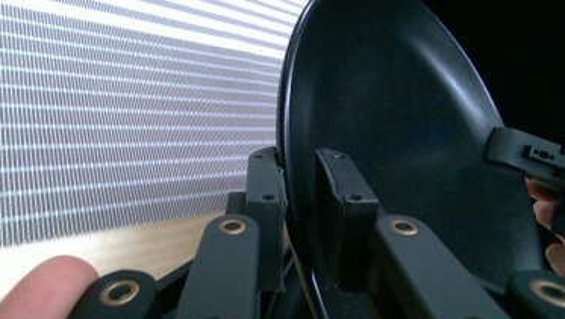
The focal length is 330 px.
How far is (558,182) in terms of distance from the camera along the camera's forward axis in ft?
0.713

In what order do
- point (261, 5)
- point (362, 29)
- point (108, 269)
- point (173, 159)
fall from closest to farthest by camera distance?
point (108, 269) < point (362, 29) < point (173, 159) < point (261, 5)

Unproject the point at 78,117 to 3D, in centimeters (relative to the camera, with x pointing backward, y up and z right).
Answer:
(-18.7, 2.5, -12.0)

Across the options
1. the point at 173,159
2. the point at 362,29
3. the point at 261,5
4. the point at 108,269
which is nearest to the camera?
the point at 108,269

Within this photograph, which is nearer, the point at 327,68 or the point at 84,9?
the point at 327,68

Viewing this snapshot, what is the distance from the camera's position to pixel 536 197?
0.250m

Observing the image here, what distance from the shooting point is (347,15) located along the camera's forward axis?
0.183 m

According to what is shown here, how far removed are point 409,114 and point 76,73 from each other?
0.207 m

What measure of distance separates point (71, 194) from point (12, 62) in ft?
0.283

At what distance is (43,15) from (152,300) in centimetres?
23.1

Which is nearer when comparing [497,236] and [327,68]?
[327,68]

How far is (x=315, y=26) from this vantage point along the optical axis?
0.548 ft

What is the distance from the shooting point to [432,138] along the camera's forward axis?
0.671 feet

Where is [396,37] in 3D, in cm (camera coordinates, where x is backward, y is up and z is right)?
(-20.2, 7.5, 6.9)

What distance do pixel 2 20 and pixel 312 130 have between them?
0.646ft

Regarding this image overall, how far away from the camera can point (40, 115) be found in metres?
0.175

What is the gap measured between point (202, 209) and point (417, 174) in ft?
0.432

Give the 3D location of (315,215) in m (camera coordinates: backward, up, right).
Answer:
(-0.101, -0.017, 0.010)

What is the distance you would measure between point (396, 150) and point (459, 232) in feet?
0.200

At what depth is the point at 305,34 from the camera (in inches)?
6.31

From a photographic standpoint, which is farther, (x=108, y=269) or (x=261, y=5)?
(x=261, y=5)

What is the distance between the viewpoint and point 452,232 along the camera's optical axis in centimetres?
19.2

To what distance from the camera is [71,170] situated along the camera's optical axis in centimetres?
17.2
